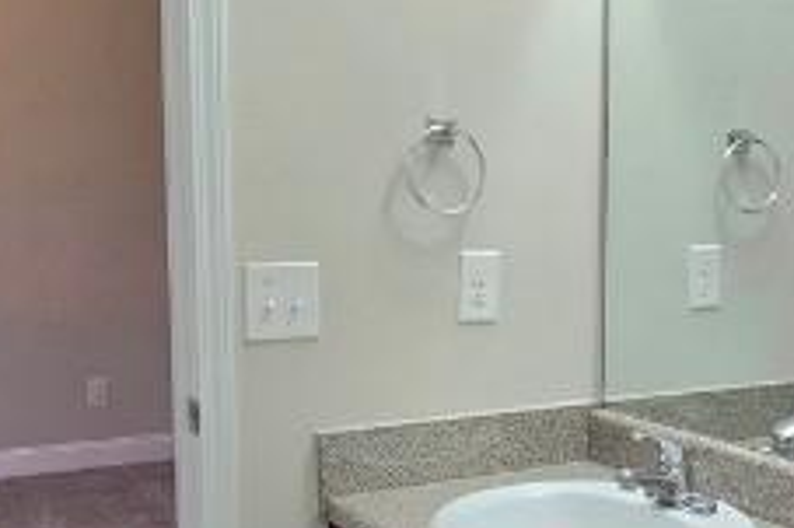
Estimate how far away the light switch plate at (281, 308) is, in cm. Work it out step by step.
Edges: (281, 260), (281, 344)
Physical span ~ 13.2 cm
Span in pixels = 344 - 260 = 84 px
Focal length ~ 1160 px
Distance = focal length * physical span / span in pixels = 1160 * 13.2 / 84 = 182.3 cm
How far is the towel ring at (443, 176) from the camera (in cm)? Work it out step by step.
Edges: (443, 116), (443, 223)
Physical span ~ 17.8 cm
Span in pixels = 223 - 116 = 107 px
Distance = focal length * physical span / span in pixels = 1160 * 17.8 / 107 = 193.0 cm
